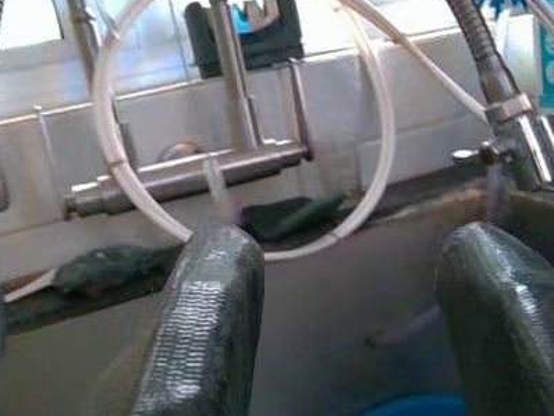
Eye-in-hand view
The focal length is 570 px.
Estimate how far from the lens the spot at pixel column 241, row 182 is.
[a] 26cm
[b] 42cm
[b]

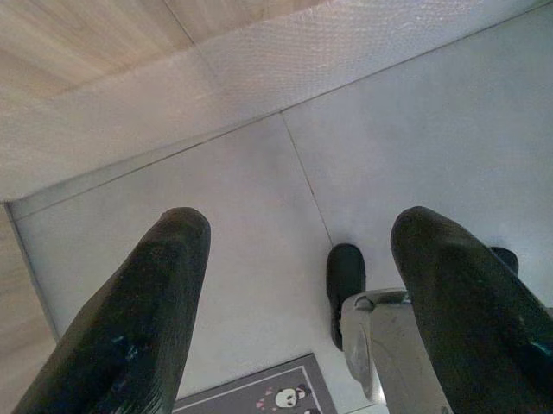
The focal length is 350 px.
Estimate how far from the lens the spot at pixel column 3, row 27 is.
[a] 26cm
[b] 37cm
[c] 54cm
[a]

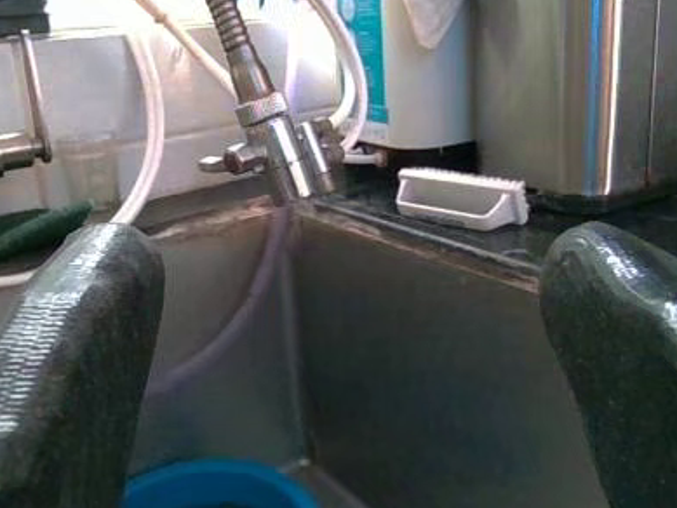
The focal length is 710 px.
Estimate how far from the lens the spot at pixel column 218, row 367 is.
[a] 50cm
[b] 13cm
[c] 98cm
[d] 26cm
[a]

